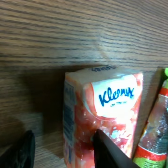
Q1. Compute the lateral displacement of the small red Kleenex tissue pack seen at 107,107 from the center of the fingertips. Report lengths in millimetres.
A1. right: 25 millimetres

